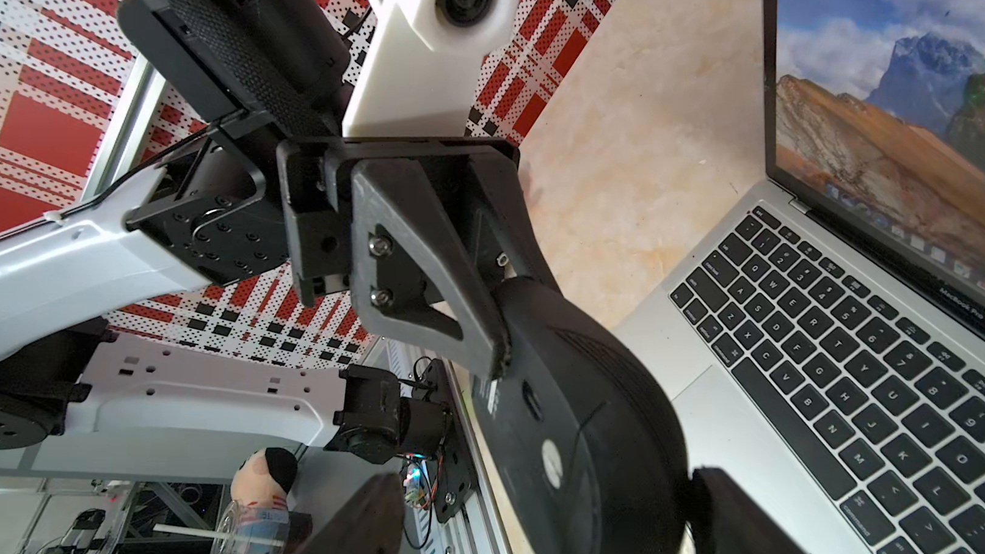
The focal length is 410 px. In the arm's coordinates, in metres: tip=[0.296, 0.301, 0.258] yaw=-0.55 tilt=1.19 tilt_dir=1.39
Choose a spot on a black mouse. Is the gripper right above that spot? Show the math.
Black mouse: pixel (584, 449)
Where the gripper would land: (558, 506)
Error right in the image ~ 0.013 m
Error up in the image ~ 0.009 m
Image right, in the arm's axes = (cos(yaw), sin(yaw)) = (cos(-0.55), sin(-0.55)) = (0.853, -0.523)
Image up, in the arm's axes = (-sin(yaw), cos(yaw)) = (0.523, 0.853)
Move = error right * image right + error up * image up = 0.013 * (0.853, -0.523) + 0.009 * (0.523, 0.853) = (0.016, 0.001) m
Target = tip + move = (0.296, 0.301) + (0.016, 0.001) = (0.312, 0.302) m
Length of the move = sqrt(0.016**2 + 0.001**2) = 0.016 m
Lined up (within 0.02 m)? 0.016 < 0.02, so yes
